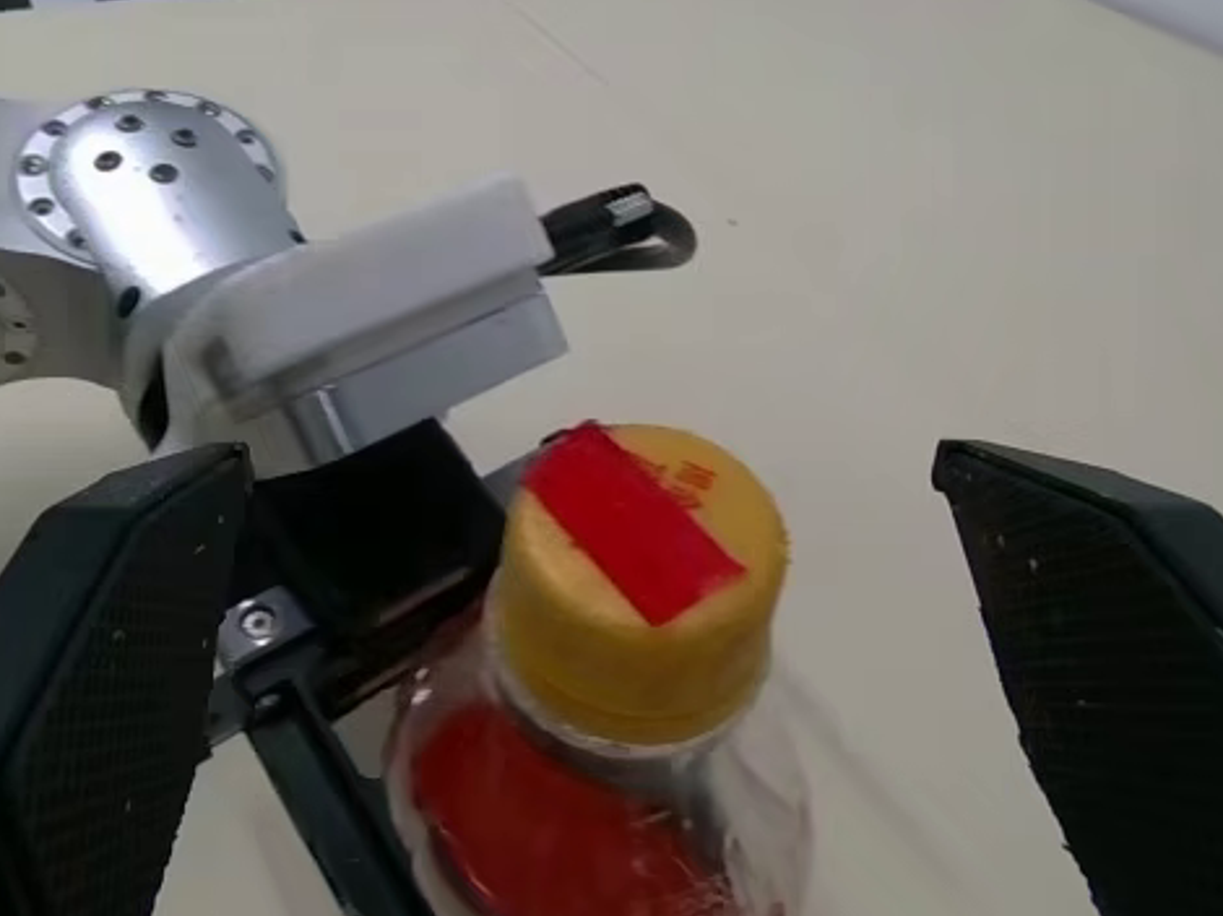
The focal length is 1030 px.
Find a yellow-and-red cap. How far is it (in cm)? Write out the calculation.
Location: (641, 579)
Edges: (604, 736), (676, 429)
Size in the image = √((676 − 604)² + (736 − 429)²) = 315 px
Real size ≈ 3.3 cm
Depth = focal length × real size / size in the image = 1030 × 3.3 / 315 = 10.8 cm
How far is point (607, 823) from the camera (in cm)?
11.8
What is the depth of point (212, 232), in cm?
20.5
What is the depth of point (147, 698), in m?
0.07
